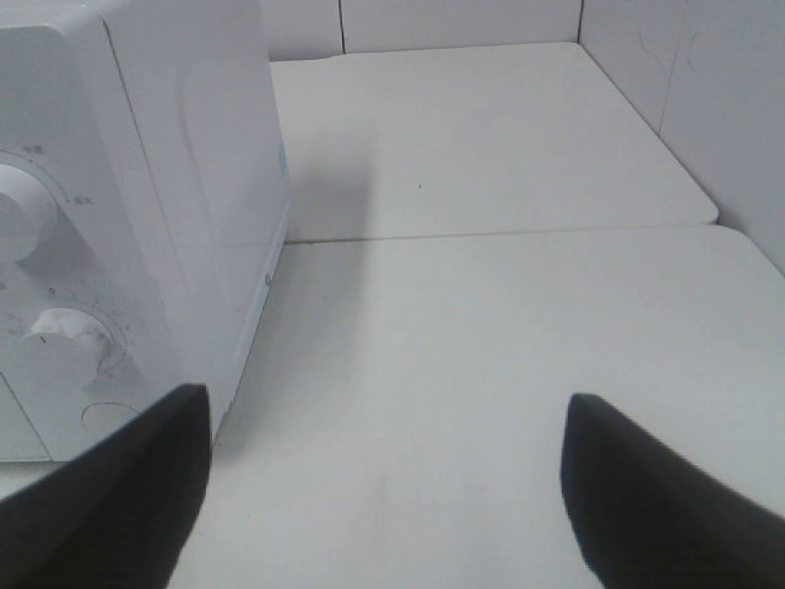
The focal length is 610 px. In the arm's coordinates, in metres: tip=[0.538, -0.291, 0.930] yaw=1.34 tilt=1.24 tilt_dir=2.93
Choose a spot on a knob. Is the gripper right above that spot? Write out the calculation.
Knob: pixel (28, 209)
Going straight down, the gripper lands: below the picture
Offset right in the picture ≈ -0.142 m
Offset up in the picture ≈ 0.133 m
Picture right, in the arm's axes = (cos(yaw), sin(yaw)) = (cos(1.34), sin(1.34)) = (0.229, 0.973)
Picture up, in the arm's axes = (-sin(yaw), cos(yaw)) = (-0.973, 0.229)
Move = offset right · picture right + offset up · picture up = -0.142 · (0.229, 0.973) + 0.133 · (-0.973, 0.229) = (-0.162, -0.108) m
Goal = tip + move = (0.538, -0.291) + (-0.162, -0.108) = (0.376, -0.399) m
Distance to move = √((-0.162)² + (-0.108)²) = 0.195 m
Lined up (within 0.02 m)? 0.195 ≥ 0.02, so no
